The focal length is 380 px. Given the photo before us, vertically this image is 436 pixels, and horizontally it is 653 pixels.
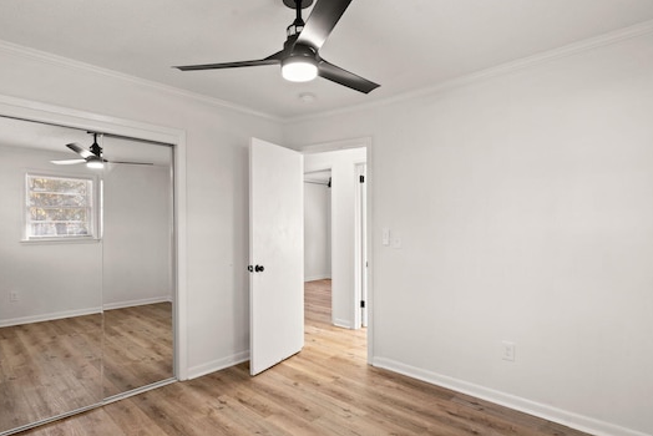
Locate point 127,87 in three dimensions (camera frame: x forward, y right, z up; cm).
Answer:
(290, -153, 99)

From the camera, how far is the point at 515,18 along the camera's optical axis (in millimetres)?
2178

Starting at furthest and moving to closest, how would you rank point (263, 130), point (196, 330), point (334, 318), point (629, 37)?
point (334, 318)
point (263, 130)
point (196, 330)
point (629, 37)

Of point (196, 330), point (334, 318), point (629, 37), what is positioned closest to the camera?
point (629, 37)

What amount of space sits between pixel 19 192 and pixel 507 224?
334 centimetres

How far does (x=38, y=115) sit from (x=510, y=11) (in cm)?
292

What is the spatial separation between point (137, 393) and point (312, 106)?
2914mm

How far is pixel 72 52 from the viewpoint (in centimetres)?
247

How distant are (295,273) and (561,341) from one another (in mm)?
2296

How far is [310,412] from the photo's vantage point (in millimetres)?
2623

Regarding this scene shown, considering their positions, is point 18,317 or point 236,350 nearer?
point 18,317

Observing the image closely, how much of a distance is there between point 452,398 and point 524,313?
33.1 inches

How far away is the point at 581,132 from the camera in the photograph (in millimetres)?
2531

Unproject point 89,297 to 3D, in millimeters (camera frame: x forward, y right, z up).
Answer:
(2709, -1751, -585)

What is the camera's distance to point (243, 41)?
2.36 m

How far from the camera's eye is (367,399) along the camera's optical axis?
9.34ft

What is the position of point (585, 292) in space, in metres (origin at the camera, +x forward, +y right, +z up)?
(2.49, 1.67, -0.48)

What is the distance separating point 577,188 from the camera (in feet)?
8.30

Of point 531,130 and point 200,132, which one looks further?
point 200,132

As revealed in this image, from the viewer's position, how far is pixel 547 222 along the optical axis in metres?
2.64

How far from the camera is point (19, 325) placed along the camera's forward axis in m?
2.38

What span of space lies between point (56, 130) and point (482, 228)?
123 inches

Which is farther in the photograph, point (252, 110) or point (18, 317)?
point (252, 110)
